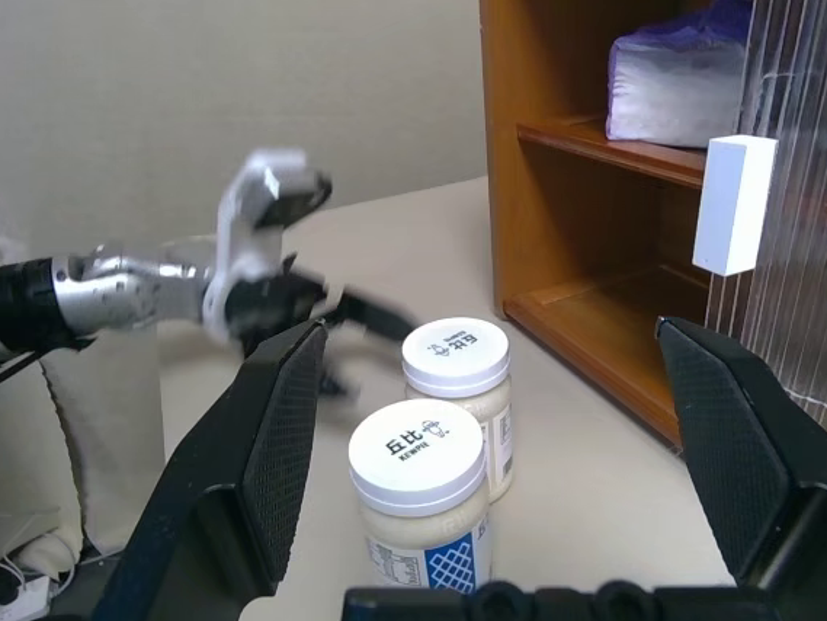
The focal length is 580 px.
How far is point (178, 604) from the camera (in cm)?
6.1
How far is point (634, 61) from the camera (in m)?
0.33
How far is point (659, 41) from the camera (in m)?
0.33
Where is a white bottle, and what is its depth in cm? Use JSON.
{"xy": [416, 450], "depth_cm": 23.4}
